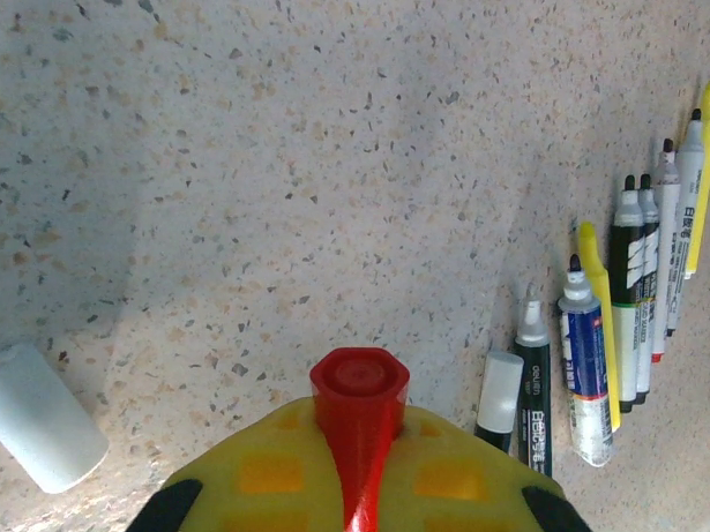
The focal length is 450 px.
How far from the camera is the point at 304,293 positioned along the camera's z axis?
0.14 meters

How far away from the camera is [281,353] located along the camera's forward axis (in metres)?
0.14

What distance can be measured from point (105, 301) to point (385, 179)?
92 mm

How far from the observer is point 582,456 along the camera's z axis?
0.784 feet

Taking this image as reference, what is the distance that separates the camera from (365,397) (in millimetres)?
75

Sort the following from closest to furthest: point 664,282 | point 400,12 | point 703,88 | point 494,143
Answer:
point 400,12 → point 494,143 → point 664,282 → point 703,88

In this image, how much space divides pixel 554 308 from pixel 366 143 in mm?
137

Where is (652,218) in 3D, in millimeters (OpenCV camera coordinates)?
(161, -26, 241)

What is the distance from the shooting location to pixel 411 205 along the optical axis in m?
0.16

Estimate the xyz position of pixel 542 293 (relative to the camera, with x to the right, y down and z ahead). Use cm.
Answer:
(9.0, 1.3, 21.5)

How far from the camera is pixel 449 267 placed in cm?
17.6

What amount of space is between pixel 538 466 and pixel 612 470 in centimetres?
11.7

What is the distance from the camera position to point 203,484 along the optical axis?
0.204 feet

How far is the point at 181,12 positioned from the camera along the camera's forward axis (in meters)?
0.11

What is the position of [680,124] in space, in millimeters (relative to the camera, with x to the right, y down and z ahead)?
(202, -88, 277)

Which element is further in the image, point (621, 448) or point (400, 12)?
point (621, 448)

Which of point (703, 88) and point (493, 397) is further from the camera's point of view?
point (703, 88)

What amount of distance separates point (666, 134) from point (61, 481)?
329 millimetres

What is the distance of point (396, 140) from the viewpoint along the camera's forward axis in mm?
153

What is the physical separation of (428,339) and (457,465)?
0.349 ft

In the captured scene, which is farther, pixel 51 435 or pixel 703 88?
pixel 703 88

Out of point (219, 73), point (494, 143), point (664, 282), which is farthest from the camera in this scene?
point (664, 282)

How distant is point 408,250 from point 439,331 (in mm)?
37
